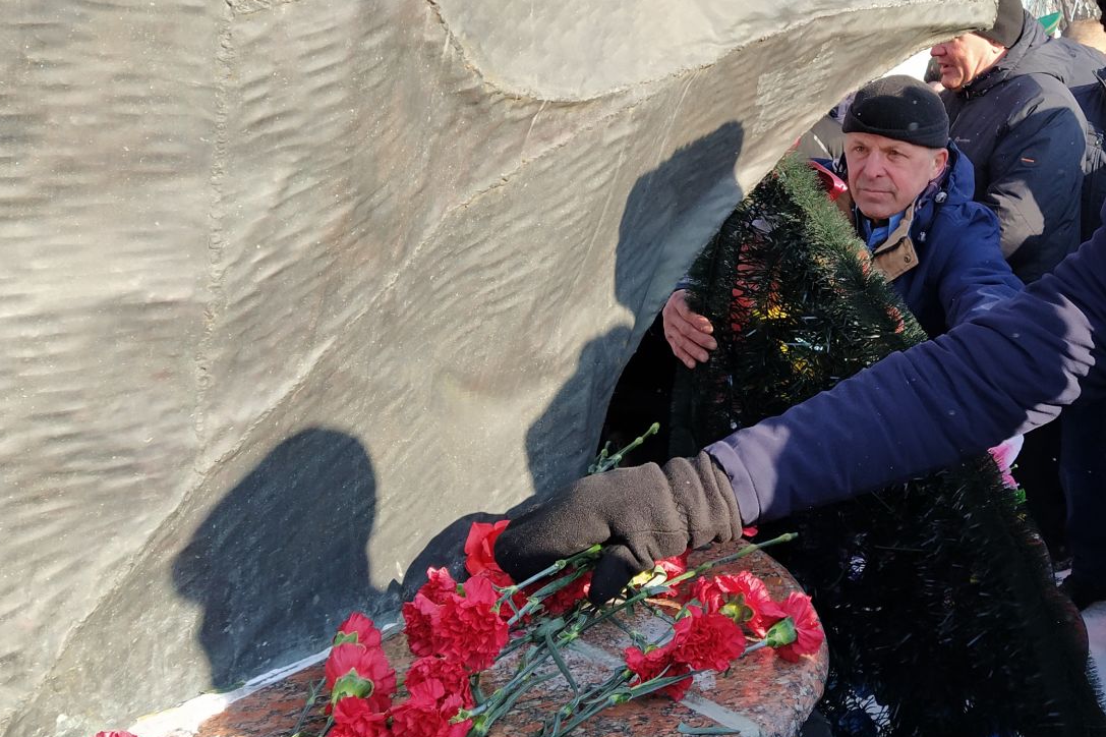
**Estimate how far from the lens the surface at <712, 405> is.**
2.55 m

**If you measured from the camera, would the surface at <27, 251> or the surface at <277, 515> be closer?**
the surface at <27, 251>

**How far from the camera would you say the gray fleece glove is?**
1.96 m

**What depth would a depth sensor at the camera report for the surface at <440, 86>?**
1.91 m

**What is the true 3D distance from the gray fleece glove @ <625, 521> to the surface at <440, 86>?**
0.45 m

